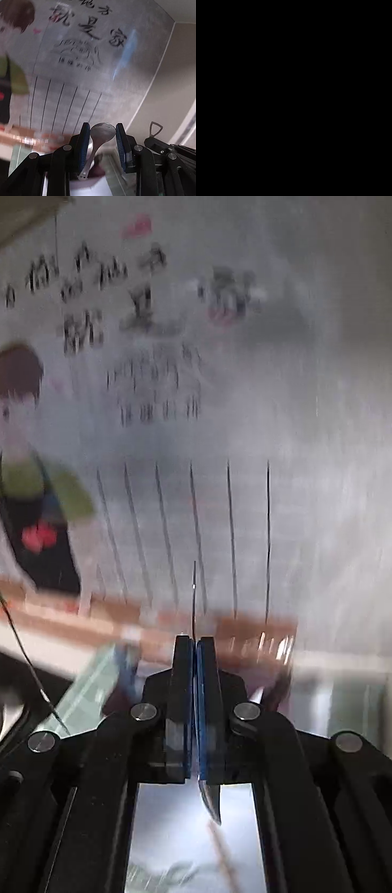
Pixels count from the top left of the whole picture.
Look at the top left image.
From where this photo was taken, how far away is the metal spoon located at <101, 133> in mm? Roughly 121 mm.
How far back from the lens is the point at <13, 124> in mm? 317 mm or so.
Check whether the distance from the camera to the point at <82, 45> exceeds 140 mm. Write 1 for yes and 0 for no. 1
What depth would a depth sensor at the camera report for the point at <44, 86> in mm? Approximately 300 mm.
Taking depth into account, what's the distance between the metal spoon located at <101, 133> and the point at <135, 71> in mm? Approximately 305 mm.
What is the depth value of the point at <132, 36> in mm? It's roughly 306 mm from the lens.
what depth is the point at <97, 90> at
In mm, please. Maybe 358 mm.
